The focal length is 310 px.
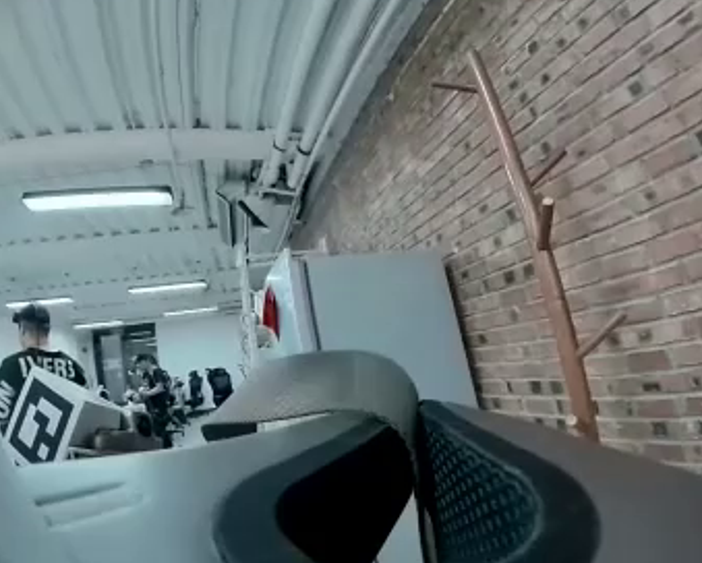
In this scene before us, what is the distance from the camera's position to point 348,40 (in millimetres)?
1194

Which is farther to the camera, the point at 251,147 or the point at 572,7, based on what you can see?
the point at 251,147

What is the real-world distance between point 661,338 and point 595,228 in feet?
0.975

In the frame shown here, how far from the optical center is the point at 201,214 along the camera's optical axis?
3.534 meters

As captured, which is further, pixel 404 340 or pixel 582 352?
pixel 404 340

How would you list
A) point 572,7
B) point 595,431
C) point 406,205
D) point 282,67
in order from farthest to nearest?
point 282,67 → point 406,205 → point 572,7 → point 595,431

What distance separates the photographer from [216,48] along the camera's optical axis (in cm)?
156.0

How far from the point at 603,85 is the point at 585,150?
0.538 feet

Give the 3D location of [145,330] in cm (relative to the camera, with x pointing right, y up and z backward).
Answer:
(-318.5, -76.8, -463.6)

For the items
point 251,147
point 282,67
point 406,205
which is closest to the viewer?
point 406,205

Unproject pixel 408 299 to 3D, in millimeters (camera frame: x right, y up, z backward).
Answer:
(179, -57, -967)

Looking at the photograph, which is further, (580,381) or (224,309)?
(224,309)

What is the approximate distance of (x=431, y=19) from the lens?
1.023 meters

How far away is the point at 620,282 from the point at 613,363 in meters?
0.202

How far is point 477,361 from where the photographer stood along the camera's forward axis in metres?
1.043

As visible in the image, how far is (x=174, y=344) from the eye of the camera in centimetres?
435.0

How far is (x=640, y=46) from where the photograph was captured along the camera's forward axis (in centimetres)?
37.4

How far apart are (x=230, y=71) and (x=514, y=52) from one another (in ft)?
5.789

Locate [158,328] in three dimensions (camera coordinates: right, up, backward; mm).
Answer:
(-2848, -699, -4462)

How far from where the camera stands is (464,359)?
0.987 m

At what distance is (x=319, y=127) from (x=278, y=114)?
642mm

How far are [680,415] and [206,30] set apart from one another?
8.196 ft

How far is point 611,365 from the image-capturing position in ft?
1.878
